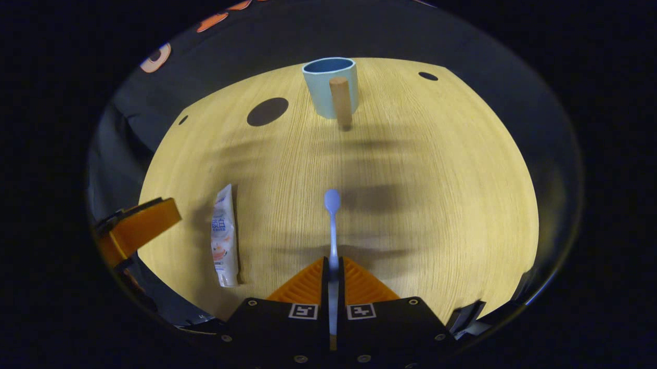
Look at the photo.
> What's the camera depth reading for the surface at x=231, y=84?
Around 43.8 cm.
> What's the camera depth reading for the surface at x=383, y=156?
Around 21.2 cm.
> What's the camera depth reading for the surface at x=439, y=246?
Around 15.1 cm.
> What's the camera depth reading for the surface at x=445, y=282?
Around 12.8 cm.
